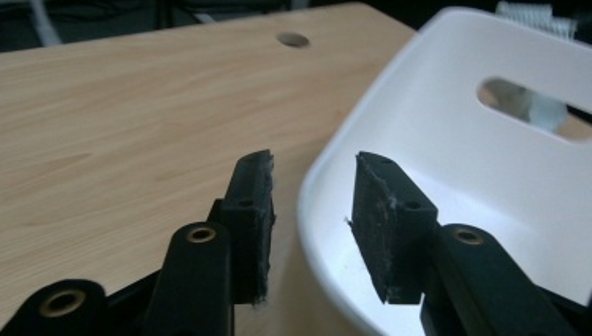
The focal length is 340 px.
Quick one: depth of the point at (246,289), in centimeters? Roughly 7.8 cm.
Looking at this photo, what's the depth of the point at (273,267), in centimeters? Estimated at 23.9 cm.
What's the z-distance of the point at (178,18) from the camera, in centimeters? I'd estimate 115.3 cm.
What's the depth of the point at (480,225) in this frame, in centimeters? Depth: 29.5 cm.
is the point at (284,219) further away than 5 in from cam Yes
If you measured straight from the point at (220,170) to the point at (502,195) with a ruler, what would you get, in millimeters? Best guess: 246 mm.
